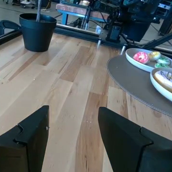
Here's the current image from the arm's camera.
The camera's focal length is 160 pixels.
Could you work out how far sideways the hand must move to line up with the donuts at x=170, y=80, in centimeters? Around 27.0 cm to the right.
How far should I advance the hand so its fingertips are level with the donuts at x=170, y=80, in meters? Something like 0.288 m.
